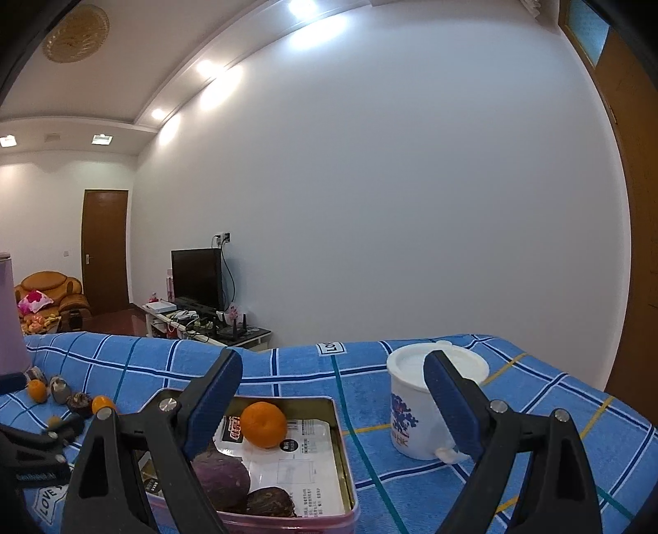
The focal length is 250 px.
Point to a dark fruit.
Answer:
(269, 503)

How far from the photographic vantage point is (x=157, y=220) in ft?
8.082

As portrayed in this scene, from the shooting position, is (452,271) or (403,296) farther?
(403,296)

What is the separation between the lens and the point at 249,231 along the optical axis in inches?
63.79

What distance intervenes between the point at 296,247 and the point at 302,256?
0.065 metres

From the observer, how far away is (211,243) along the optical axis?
6.126ft

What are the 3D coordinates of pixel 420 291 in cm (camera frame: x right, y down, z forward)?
(40.6, 3.8, 111.2)

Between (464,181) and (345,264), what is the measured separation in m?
0.719

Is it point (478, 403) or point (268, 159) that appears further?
point (268, 159)

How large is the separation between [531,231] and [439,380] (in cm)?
111.8

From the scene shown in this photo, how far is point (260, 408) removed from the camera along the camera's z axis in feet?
0.729

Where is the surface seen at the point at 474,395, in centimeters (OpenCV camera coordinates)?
(5.3, 4.1, 7.6)

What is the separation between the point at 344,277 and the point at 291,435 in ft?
3.583

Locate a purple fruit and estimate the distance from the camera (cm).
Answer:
(222, 479), 12.8 cm

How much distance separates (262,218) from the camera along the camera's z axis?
5.088 ft

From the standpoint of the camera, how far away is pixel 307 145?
1332 mm

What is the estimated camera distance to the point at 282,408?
250mm

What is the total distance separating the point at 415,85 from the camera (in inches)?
38.17

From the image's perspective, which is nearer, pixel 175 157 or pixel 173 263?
pixel 173 263
